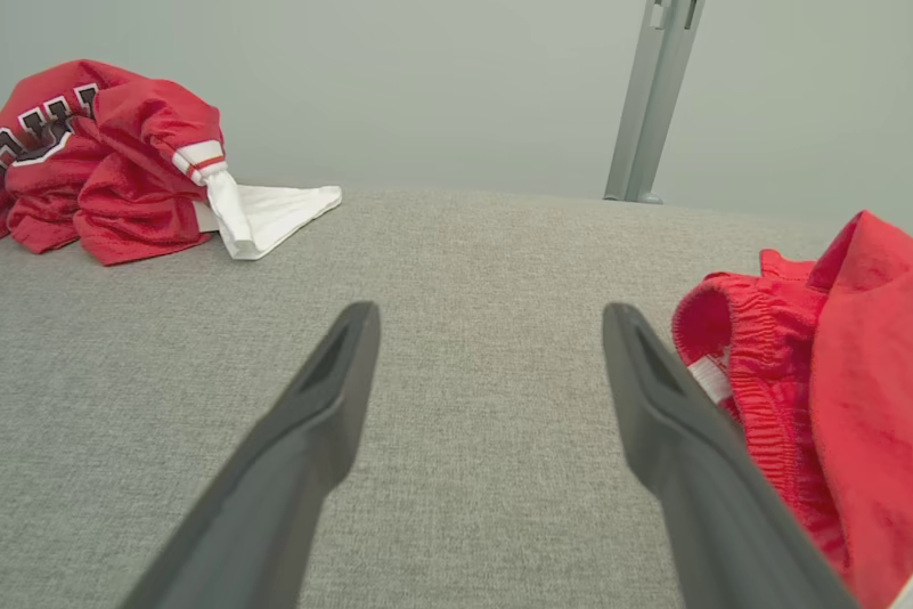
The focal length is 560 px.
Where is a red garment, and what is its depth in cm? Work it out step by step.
Pixel: (66, 178)
Opposite edges: (45, 249), (50, 68)
Size in the image = sqrt((50 - 45)^2 + (249 - 68)^2) = 181 px
Physical size ≈ 10.8 cm
Distance from the camera = focal length * physical size / size in the image = 560 * 10.8 / 181 = 33.4 cm
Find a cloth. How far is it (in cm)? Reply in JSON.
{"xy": [852, 349], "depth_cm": 20.5}
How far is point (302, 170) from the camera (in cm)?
77.0
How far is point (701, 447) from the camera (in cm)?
7.3
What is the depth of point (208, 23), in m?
0.665
